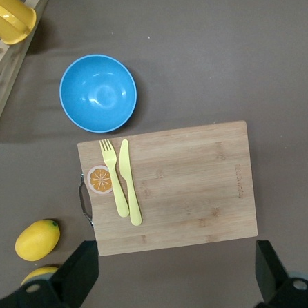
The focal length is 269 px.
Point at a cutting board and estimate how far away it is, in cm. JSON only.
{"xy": [178, 177], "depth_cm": 52.6}
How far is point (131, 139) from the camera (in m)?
0.516
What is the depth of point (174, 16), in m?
0.500
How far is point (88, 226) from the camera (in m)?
0.552
